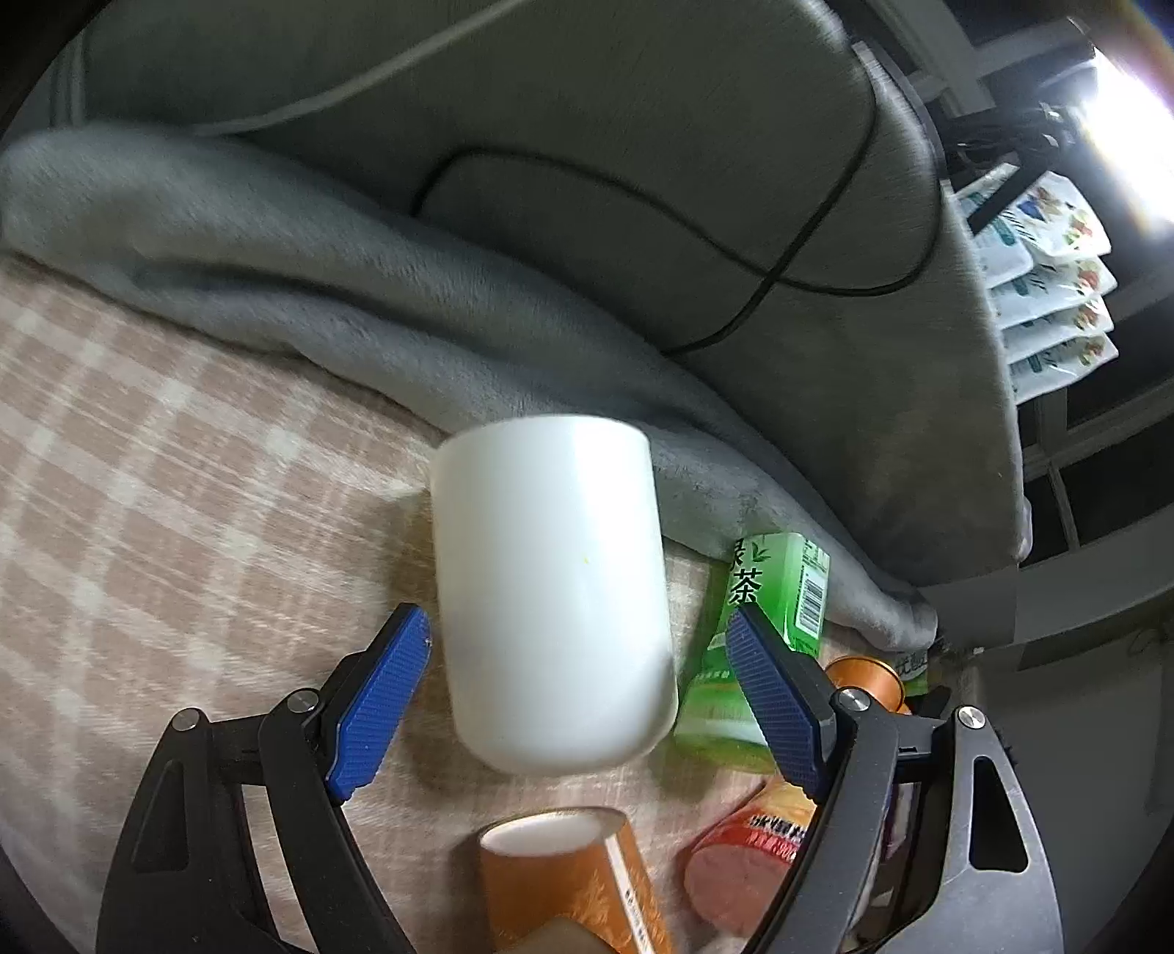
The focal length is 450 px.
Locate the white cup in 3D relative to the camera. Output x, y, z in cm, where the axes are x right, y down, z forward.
[-0.6, 2.3, 10.4]
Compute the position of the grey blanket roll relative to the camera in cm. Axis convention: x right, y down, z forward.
[-6.8, -6.3, 12.5]
